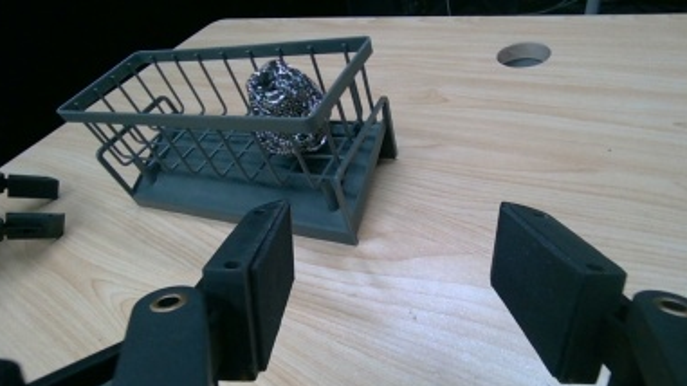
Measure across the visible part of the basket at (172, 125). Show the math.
Real span ≈ 13.4 cm
Edges: (221, 47), (233, 220)
Apparent span = √((233 − 221)² + (220 − 47)²) = 173 px
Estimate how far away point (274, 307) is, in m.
0.08
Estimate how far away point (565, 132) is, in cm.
29.9
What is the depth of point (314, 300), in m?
0.25
